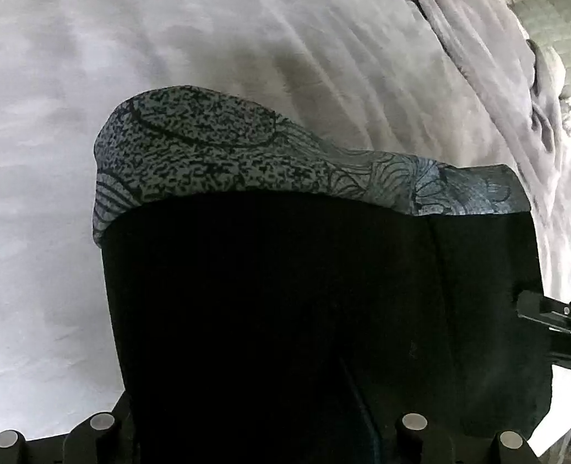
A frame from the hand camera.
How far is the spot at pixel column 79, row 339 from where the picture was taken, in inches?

6.1 inches

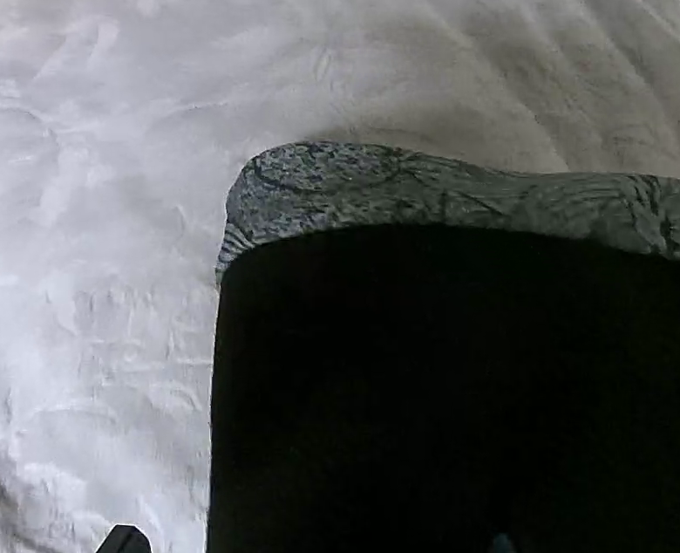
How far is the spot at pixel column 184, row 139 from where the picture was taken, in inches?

9.3 inches

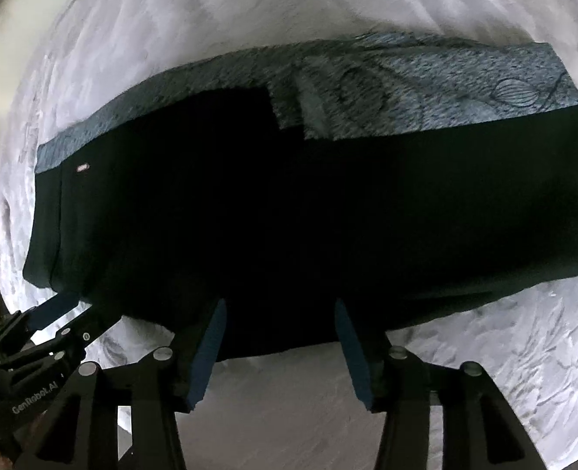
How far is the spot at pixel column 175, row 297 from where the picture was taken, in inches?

7.0 inches

